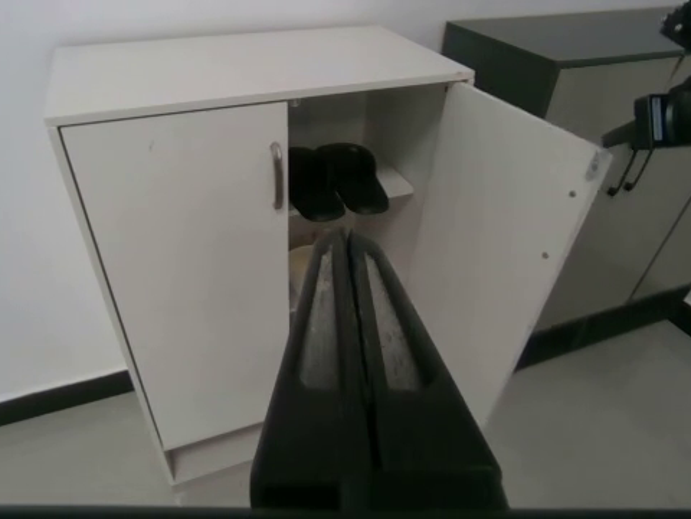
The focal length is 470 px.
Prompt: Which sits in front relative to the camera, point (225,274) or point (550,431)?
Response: point (225,274)

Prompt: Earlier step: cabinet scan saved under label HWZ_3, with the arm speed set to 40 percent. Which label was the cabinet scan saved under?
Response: HWZ_3

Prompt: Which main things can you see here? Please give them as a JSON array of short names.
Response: ["white cabinet", "black slippers", "gripper", "grey cabinet", "wall", "floor"]

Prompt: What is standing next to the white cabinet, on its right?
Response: A grey cabinet with a dark top

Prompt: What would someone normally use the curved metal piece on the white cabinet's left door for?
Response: Pulling the door open or closed

